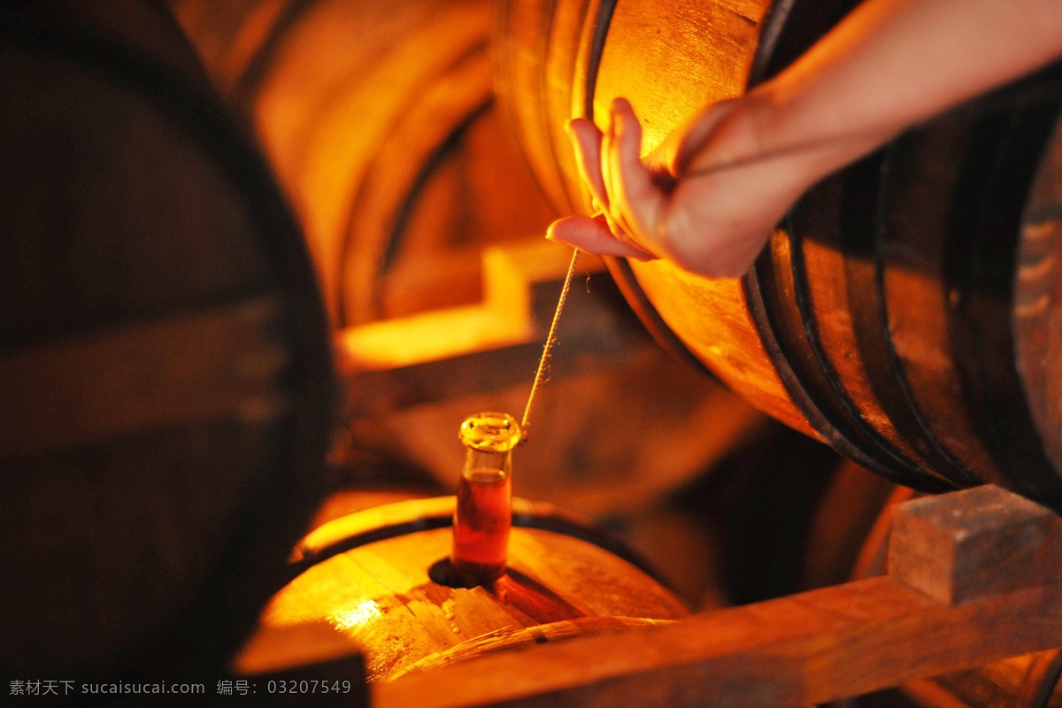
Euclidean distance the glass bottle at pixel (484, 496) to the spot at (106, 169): 46cm.
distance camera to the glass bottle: 110cm.
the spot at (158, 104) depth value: 74cm.
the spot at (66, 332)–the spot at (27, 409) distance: 5cm.
